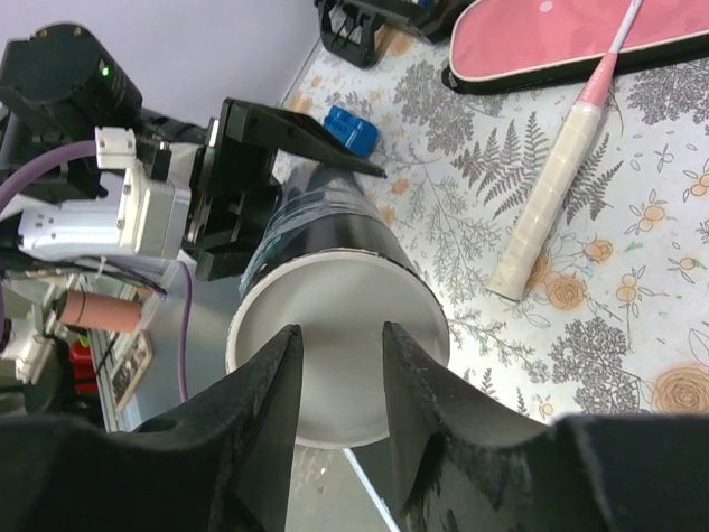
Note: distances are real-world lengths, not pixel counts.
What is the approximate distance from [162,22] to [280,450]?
732 millimetres

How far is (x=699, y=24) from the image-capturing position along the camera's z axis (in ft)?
1.132

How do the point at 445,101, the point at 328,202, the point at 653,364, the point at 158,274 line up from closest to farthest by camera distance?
the point at 328,202
the point at 653,364
the point at 445,101
the point at 158,274

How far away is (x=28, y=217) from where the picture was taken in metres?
0.524

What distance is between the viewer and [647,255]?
1.130 feet

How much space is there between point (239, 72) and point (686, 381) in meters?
0.714

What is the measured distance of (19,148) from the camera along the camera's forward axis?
343 millimetres

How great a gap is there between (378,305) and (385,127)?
450 millimetres

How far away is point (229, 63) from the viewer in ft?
2.465

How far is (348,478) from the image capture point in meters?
0.475

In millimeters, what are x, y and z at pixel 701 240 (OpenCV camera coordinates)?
(231, -17, 324)

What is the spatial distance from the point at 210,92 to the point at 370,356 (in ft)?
2.356

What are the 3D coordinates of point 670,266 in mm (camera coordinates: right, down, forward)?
(216, 0, 334)

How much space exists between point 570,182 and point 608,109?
0.225ft

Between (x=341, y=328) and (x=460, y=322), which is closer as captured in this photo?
(x=341, y=328)

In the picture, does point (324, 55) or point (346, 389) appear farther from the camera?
point (324, 55)

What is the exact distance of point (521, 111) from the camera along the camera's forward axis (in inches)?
17.47

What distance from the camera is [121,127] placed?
309mm

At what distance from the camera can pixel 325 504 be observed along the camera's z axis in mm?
486

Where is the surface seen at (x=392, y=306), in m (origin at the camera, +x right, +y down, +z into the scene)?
(0.012, 0.012, 0.150)

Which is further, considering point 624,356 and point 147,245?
point 624,356

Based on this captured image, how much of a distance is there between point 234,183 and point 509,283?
223 mm

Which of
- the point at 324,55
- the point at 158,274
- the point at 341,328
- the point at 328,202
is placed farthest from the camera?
the point at 158,274
